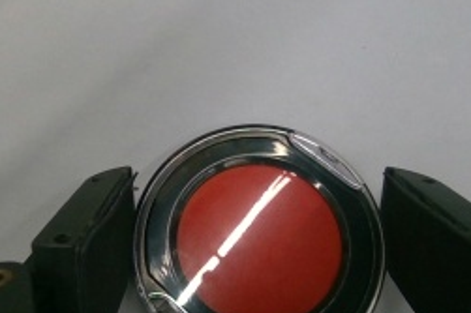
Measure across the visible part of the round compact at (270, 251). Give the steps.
True span ≈ 5.1 cm
Opposite edges: (136, 251), (381, 251)
Span in the image = 381 − 136 = 245 px
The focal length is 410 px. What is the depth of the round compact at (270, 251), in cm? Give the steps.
Depth = focal length × true span / span in the image = 410 × 5.1 / 245 = 8.5 cm
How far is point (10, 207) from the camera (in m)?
0.111
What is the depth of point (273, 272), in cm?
8.3
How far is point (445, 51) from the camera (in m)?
0.133
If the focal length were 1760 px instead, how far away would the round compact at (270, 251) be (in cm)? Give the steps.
Depth = focal length × true span / span in the image = 1760 × 5.1 / 245 = 36.6 cm
